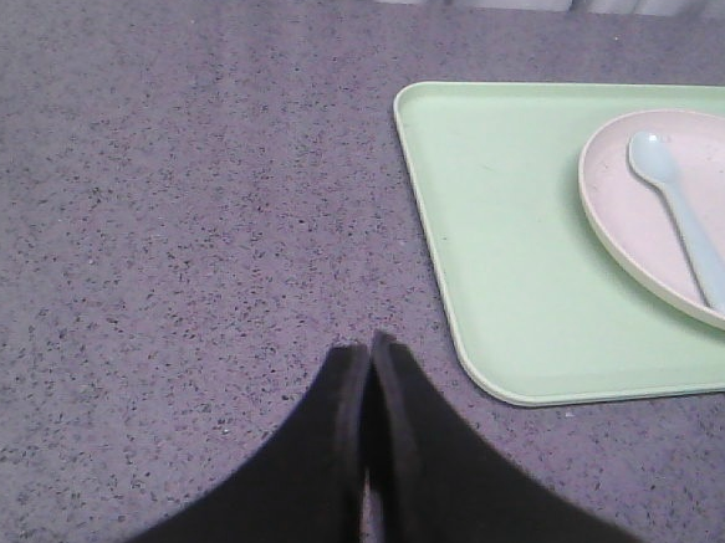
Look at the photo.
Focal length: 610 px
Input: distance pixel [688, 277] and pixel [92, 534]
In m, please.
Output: 0.345 metres
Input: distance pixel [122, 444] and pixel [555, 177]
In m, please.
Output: 0.318 metres
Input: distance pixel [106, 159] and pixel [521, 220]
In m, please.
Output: 0.270 metres
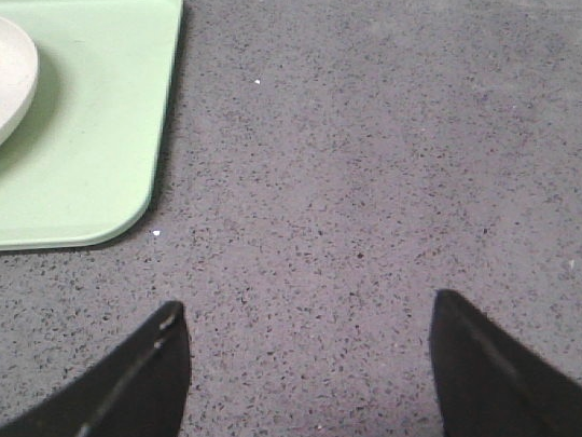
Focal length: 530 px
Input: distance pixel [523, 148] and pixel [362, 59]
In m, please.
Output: 0.136 metres
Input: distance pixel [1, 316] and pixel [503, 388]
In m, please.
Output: 0.275 metres
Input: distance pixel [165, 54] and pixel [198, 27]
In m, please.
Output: 0.045 metres
